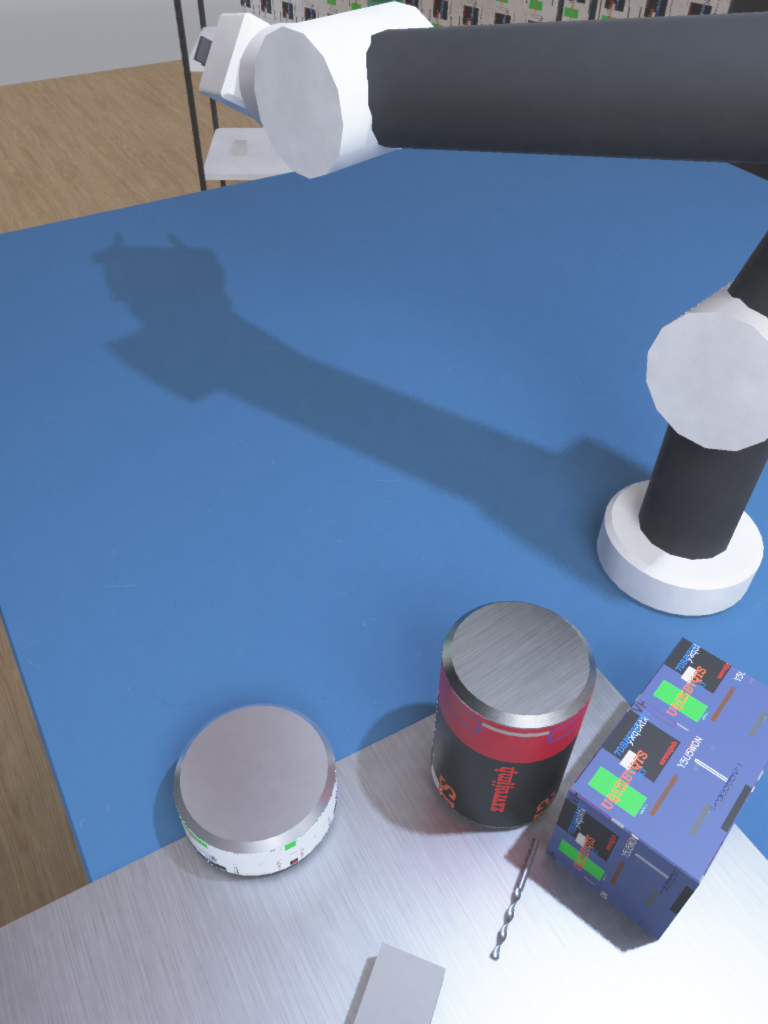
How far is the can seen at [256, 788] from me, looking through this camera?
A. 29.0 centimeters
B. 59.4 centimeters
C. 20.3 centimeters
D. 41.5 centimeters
D
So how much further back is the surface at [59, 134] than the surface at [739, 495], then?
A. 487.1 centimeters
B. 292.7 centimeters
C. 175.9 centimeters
B
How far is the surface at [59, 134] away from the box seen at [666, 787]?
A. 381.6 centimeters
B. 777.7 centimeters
A
